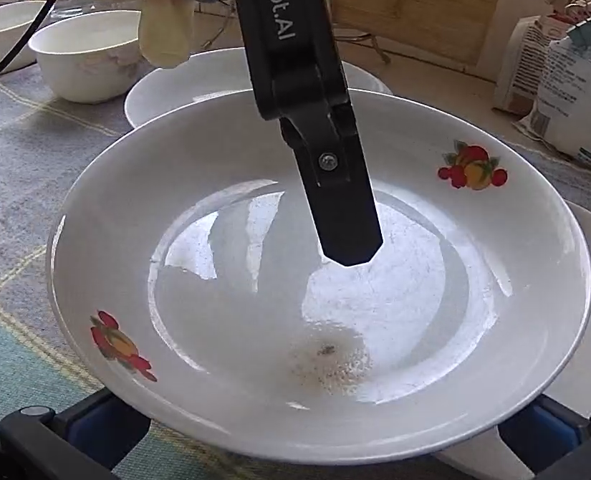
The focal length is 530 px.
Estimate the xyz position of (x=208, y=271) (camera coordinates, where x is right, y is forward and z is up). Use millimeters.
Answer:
(-27, 163, -10)

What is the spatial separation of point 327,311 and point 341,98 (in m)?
0.068

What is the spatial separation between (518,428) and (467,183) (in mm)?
106

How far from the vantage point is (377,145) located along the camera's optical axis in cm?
21.1

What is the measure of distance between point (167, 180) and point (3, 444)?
11.5 centimetres

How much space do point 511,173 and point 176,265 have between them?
0.392 ft

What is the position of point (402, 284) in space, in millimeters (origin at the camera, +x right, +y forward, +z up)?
(33, 163, -14)

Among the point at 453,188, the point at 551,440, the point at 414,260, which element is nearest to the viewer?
the point at 551,440

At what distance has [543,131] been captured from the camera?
383 mm

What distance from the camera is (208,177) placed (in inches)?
7.37

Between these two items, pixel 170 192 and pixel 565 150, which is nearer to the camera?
pixel 170 192

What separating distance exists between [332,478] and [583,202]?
0.261m

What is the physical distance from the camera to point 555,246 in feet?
0.489

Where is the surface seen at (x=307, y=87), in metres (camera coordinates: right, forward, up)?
(0.002, 0.108, 0.032)

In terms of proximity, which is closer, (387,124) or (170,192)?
(170,192)

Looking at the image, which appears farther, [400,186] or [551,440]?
[400,186]

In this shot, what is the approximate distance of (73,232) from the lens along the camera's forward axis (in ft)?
0.460

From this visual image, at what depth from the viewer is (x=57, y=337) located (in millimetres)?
223

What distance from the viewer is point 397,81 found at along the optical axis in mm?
462

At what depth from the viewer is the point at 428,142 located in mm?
204

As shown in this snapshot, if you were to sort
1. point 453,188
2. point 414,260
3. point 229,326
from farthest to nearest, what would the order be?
1. point 453,188
2. point 414,260
3. point 229,326

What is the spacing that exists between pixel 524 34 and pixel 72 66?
0.360m

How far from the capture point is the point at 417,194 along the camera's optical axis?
19.8 centimetres
